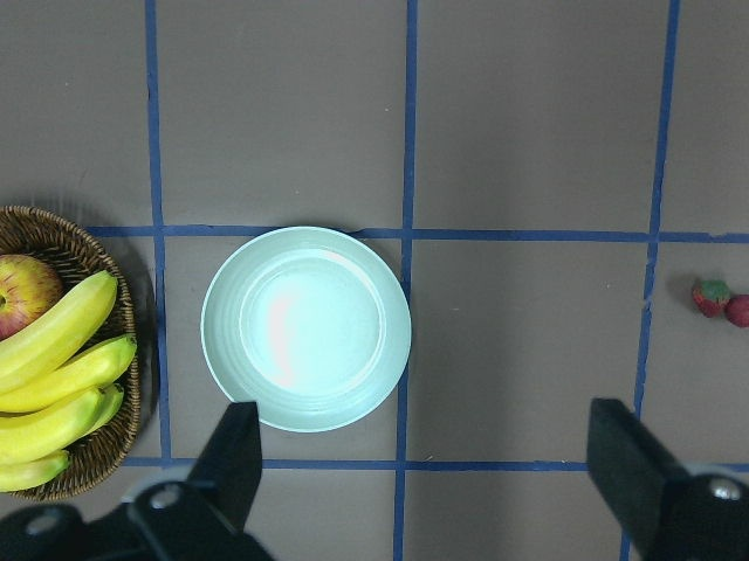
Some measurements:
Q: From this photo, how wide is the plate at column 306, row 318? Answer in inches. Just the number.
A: 7.7
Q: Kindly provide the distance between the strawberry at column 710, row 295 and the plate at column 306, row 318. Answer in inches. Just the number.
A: 15.0
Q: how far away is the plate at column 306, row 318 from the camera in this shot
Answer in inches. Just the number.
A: 20.8
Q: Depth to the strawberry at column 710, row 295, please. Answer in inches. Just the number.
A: 20.1
